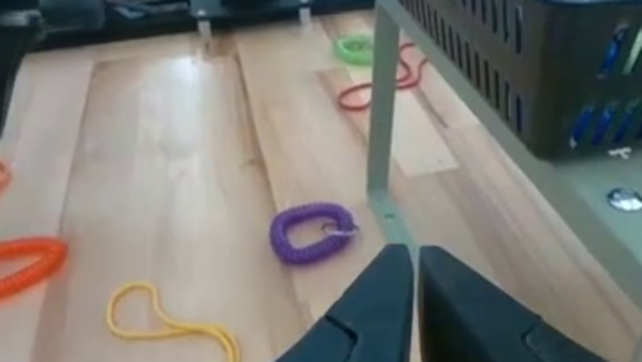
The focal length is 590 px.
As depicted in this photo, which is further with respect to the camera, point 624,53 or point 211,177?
point 211,177

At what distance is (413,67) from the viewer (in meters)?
0.535

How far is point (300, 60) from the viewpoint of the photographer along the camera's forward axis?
563mm

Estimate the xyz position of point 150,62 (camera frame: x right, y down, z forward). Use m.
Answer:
(-0.163, -0.116, 0.577)

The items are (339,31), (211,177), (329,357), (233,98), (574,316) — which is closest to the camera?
(329,357)

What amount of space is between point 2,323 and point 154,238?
0.300 feet

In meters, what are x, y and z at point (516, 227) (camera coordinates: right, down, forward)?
(0.124, 0.030, 0.360)

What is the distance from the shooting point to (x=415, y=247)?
1.158ft

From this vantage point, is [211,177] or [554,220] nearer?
[554,220]

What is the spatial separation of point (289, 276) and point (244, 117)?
7.20 inches

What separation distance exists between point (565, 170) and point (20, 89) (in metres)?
0.523

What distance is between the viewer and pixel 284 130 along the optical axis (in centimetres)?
46.6

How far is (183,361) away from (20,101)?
0.338 m

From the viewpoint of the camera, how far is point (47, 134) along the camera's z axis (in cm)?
48.2

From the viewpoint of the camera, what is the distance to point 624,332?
293 millimetres

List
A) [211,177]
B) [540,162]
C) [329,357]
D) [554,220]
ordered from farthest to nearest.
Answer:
[211,177] > [554,220] > [540,162] > [329,357]

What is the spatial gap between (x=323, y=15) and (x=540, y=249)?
0.396 meters

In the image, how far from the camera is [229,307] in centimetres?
32.8

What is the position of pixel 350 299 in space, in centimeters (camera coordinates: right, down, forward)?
(0.4, 1.6, 8.0)

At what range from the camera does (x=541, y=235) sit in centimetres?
35.4

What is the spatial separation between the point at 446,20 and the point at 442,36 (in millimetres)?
12

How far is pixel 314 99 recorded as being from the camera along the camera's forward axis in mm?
499

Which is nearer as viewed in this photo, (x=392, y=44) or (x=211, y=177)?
(x=392, y=44)
